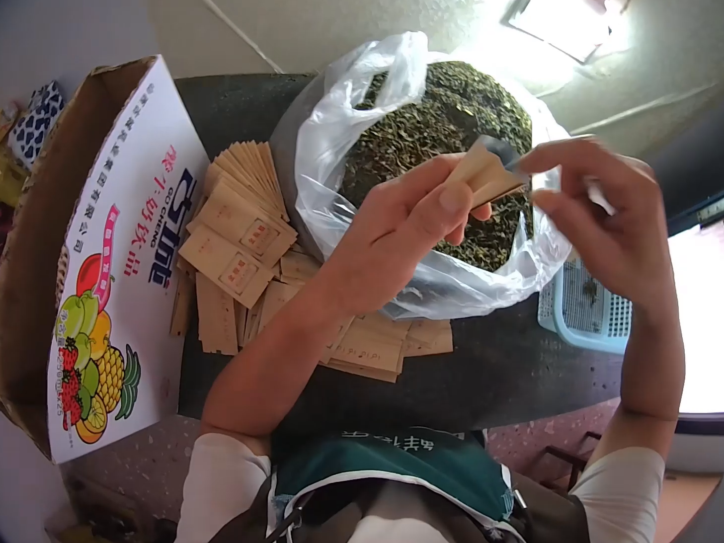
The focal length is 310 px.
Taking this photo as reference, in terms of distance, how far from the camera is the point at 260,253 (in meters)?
0.342

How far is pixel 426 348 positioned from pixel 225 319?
0.861ft

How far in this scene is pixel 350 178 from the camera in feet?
0.899

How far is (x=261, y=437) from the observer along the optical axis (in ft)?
0.875

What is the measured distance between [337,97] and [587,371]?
1.859ft

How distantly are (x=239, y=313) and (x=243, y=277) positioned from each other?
5.5cm

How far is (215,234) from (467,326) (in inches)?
13.74

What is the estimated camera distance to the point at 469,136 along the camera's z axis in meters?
0.313

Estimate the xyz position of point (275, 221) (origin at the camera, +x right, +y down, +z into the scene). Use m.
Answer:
(-0.095, -0.054, 0.324)

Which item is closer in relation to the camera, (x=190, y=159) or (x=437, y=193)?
(x=437, y=193)

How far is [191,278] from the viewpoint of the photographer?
1.087ft

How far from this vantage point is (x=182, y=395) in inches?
13.72

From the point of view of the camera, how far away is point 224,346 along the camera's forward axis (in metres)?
0.364

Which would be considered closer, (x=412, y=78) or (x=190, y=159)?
(x=412, y=78)

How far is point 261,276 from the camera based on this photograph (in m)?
0.345

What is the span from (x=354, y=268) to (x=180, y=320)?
0.287 meters

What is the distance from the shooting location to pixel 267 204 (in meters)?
0.322

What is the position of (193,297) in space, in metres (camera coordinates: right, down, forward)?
(-0.215, 0.035, 0.345)

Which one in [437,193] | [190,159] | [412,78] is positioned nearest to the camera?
[437,193]

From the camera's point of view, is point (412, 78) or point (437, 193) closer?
point (437, 193)

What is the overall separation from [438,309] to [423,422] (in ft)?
0.684

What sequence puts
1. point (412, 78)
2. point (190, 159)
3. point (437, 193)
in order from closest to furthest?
point (437, 193) < point (412, 78) < point (190, 159)

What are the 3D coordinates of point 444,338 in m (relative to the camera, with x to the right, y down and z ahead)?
(0.109, 0.090, 0.390)
